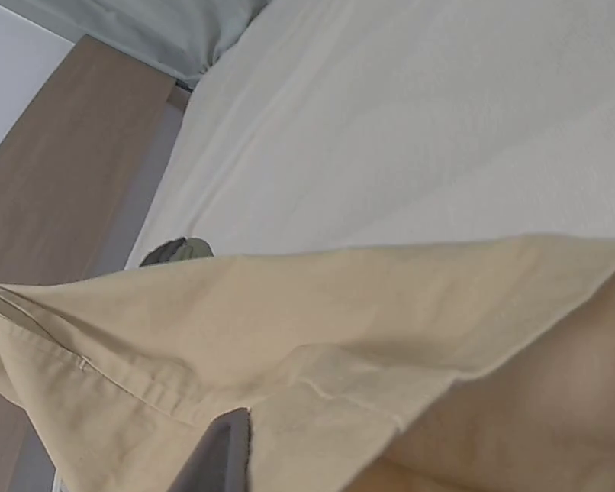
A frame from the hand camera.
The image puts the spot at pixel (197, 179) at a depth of 790 mm.
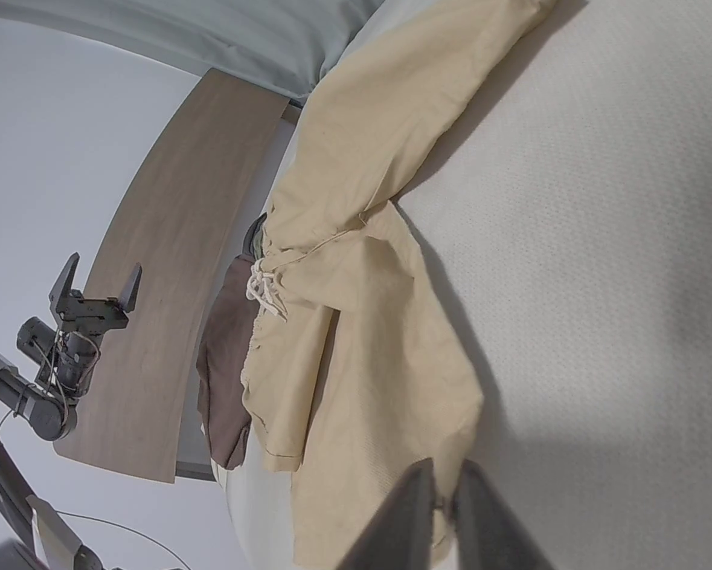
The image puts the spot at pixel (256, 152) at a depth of 1204 mm.
